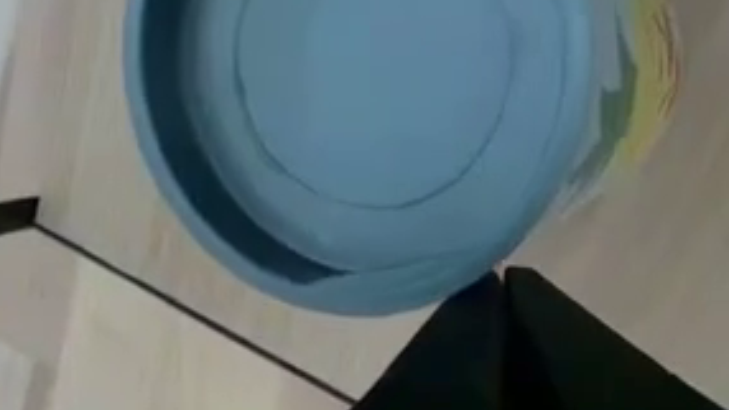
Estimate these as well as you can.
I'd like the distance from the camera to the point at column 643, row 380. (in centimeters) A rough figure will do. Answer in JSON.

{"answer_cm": 7}

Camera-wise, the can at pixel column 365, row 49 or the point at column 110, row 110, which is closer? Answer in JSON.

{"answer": "can at pixel column 365, row 49"}

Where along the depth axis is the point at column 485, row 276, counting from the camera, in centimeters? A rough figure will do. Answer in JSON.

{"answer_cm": 10}

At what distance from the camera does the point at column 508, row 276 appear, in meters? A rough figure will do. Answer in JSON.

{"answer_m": 0.10}

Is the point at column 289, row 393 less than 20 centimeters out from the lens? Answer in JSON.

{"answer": false}

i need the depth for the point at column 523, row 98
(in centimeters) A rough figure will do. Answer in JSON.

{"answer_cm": 10}

